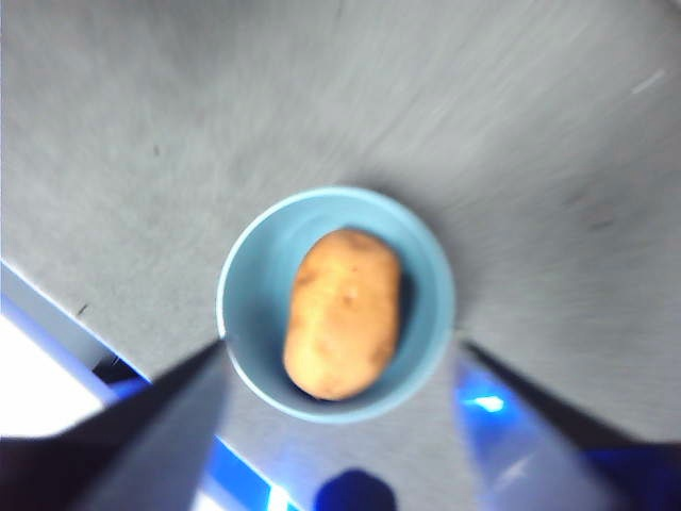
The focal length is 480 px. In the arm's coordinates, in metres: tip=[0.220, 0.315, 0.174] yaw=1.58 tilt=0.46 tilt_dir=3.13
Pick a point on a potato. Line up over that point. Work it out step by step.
Potato: pixel (344, 318)
Going straight down, the gripper lands at: (344, 324)
Offset right in the picture ≈ -0.001 m
Offset up in the picture ≈ 0.003 m
Picture right, in the arm's axes = (cos(yaw), sin(yaw)) = (cos(1.58), sin(1.58)) = (-0.009, 1.000)
Picture up, in the arm's axes = (-sin(yaw), cos(yaw)) = (-1.000, -0.009)
Move = offset right × picture right + offset up × picture up = -0.001 × (-0.009, 1.000) + 0.003 × (-1.000, -0.009) = (-0.003, -0.001) m
New position = tip + move = (0.220, 0.315) + (-0.003, -0.001) = (0.217, 0.314) m
Distance to move = √((-0.003)² + (-0.001)²) = 0.003 m
Lined up to begin with (within 0.02 m)? 0.003 < 0.02, so yes
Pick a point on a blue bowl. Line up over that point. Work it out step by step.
Blue bowl: pixel (266, 256)
Going straight down, the gripper lands at: (344, 324)
Offset right in the picture ≈ -0.045 m
Offset up in the picture ≈ 0.036 m
Picture right, in the arm's axes = (cos(yaw), sin(yaw)) = (cos(1.58), sin(1.58)) = (-0.009, 1.000)
Picture up, in the arm's axes = (-sin(yaw), cos(yaw)) = (-1.000, -0.009)
Move = offset right × picture right + offset up × picture up = -0.045 × (-0.009, 1.000) + 0.036 × (-1.000, -0.009) = (-0.036, -0.045) m
New position = tip + move = (0.220, 0.315) + (-0.036, -0.045) = (0.184, 0.270) m
Distance to move = √((-0.036)² + (-0.045)²) = 0.058 m
Lined up to begin with (within 0.02 m)? 0.058 ≥ 0.02, so no
